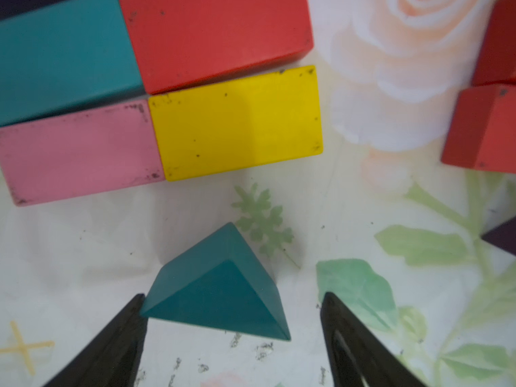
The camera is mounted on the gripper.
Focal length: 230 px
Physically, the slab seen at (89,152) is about 5.8 cm in length.
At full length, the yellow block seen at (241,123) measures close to 6.0 cm.
